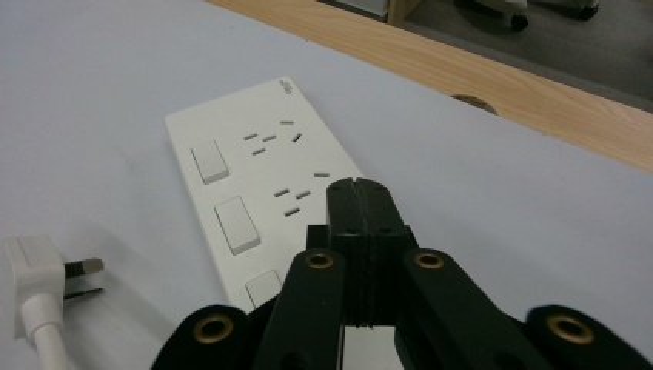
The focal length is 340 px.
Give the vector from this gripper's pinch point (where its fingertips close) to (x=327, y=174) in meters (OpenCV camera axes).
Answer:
(-0.008, -0.014, 0.063)

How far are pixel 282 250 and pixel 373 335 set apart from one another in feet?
0.179

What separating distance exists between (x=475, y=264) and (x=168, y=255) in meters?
0.161

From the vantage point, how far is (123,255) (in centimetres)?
17.7

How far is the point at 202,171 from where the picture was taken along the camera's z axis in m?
0.175

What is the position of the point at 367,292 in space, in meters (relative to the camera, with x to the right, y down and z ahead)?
(0.010, 0.025, 0.080)

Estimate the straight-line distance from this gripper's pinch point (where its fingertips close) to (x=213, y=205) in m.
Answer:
0.084

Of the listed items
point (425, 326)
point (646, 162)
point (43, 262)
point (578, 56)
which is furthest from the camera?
point (578, 56)

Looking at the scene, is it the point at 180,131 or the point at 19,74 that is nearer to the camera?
the point at 180,131

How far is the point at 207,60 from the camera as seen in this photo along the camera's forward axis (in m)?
0.273

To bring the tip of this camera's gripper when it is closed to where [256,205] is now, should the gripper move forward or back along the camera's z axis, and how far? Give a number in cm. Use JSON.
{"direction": "forward", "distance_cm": 5.3}

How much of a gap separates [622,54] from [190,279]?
178.9 centimetres

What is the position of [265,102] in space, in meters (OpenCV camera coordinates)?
(-0.037, -0.052, 0.208)

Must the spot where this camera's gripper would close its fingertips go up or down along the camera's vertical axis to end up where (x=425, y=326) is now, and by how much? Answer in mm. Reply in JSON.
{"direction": "down", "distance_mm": 17}

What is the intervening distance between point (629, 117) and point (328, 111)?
24.2cm

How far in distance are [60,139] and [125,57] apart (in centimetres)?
9.2

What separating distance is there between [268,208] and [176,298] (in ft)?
0.208

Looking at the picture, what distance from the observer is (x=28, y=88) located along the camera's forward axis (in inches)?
10.01

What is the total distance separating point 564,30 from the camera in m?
1.415

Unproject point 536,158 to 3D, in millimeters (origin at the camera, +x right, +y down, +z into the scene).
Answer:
(136, -18, 214)

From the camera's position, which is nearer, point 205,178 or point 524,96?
point 205,178

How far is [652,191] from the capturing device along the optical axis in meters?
0.198

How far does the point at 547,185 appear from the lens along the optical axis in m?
0.202

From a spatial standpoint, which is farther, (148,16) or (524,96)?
(148,16)

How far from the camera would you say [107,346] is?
0.496 ft

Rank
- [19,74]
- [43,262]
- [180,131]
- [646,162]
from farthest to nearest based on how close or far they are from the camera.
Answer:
[19,74]
[646,162]
[180,131]
[43,262]

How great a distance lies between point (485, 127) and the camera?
0.230 meters
